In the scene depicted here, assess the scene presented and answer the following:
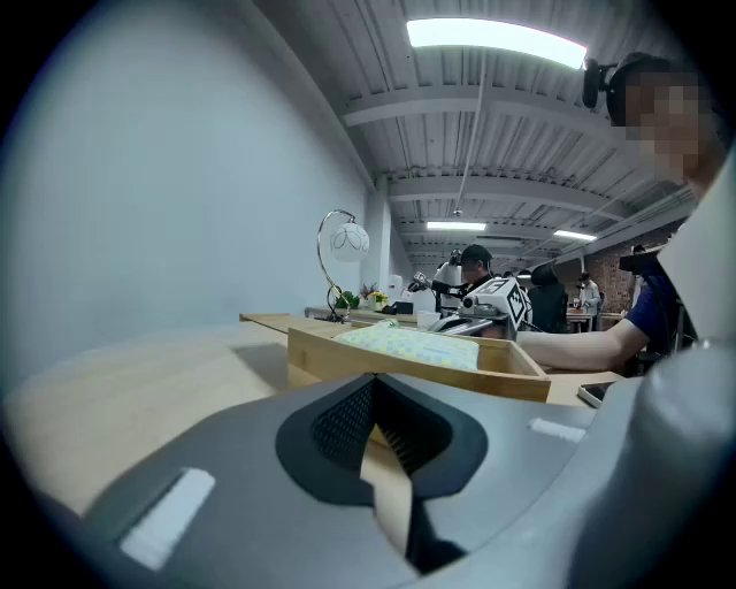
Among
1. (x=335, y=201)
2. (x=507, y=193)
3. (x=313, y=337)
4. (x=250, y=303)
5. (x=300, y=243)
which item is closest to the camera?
(x=313, y=337)

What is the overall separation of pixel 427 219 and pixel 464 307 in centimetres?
420.3

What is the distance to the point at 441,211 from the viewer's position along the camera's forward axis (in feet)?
11.532

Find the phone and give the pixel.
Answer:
(593,394)

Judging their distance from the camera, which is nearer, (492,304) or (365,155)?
(492,304)

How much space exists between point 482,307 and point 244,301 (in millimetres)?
1131

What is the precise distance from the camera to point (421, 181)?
258.1 cm

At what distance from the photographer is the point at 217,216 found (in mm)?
683

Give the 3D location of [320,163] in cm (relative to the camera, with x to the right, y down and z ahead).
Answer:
(-46.3, -117.5, 136.0)

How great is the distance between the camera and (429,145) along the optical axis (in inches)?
74.62

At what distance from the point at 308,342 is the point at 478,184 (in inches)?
130.90

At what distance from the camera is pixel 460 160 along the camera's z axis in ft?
6.771

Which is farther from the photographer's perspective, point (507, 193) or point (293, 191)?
point (507, 193)

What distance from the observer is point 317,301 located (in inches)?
62.81

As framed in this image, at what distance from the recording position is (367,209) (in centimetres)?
252.9

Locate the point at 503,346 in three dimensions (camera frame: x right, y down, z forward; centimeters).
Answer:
(15.4, 6.5, 16.8)

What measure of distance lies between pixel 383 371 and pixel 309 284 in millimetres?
1450

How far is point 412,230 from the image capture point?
411.9 cm
